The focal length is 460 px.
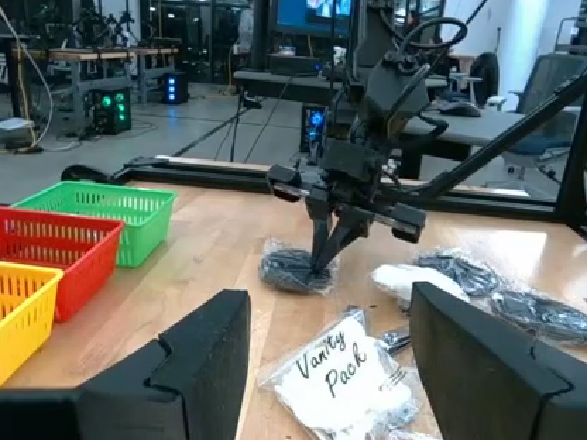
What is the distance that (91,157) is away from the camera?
372.4 centimetres

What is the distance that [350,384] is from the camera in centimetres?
30.7

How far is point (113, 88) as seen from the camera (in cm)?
448.4

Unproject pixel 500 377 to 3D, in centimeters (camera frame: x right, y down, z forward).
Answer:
(3.1, 2.4, 6.9)

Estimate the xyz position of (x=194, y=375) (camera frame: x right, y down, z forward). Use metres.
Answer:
(-0.014, 0.022, 0.063)

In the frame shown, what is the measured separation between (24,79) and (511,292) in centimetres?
474.6

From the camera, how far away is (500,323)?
0.08 meters

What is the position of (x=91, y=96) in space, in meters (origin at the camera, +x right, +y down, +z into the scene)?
(-1.972, -1.201, 4.393)

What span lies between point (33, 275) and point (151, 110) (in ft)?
16.77

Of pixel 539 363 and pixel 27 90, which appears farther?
pixel 27 90

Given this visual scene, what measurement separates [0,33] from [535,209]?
14.370 ft

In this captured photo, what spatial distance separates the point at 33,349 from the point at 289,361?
19.5 cm

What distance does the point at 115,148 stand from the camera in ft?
13.17

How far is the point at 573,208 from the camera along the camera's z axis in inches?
28.10

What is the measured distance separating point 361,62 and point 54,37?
14.537 ft

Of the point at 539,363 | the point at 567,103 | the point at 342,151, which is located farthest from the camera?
the point at 567,103

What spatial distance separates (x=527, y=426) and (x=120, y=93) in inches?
190.55

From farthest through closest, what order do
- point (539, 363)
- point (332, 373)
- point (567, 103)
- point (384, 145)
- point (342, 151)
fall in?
point (567, 103)
point (384, 145)
point (342, 151)
point (332, 373)
point (539, 363)

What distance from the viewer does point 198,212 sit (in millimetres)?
662

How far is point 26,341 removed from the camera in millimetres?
328

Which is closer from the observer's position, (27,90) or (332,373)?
(332,373)

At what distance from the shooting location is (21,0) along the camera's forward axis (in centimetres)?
375.8
